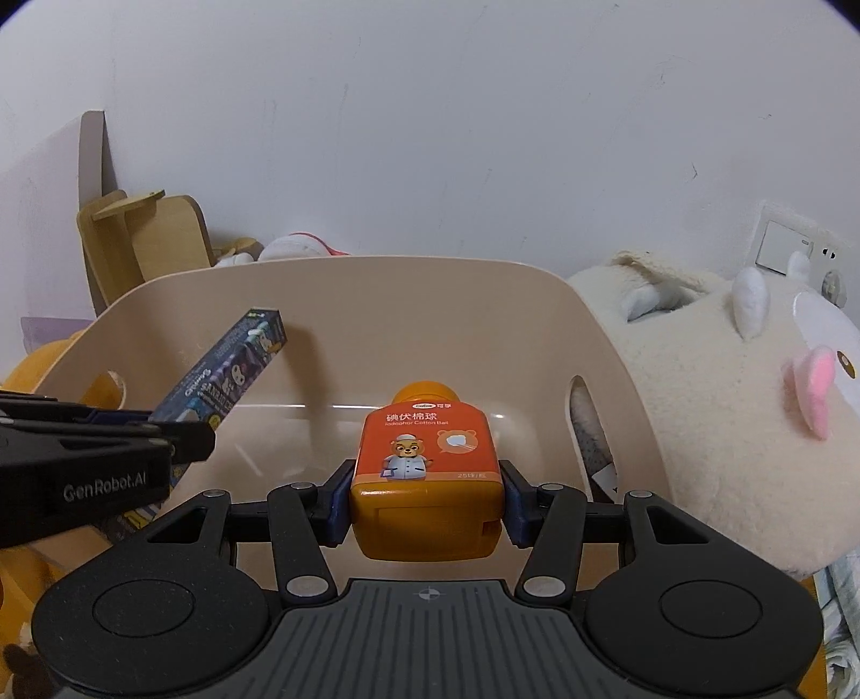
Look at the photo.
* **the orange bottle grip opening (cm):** 4.3
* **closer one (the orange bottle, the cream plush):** orange bottle
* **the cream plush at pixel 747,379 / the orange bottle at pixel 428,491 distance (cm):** 15.6
